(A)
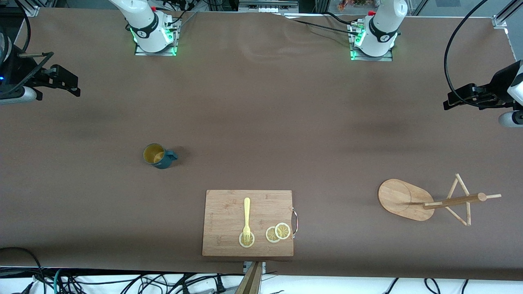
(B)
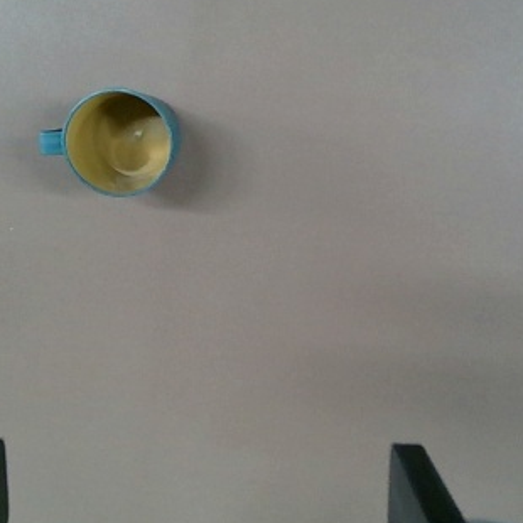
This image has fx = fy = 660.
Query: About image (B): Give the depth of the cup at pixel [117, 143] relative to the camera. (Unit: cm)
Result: approximately 58 centimetres
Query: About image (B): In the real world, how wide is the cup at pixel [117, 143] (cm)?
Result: approximately 10 centimetres
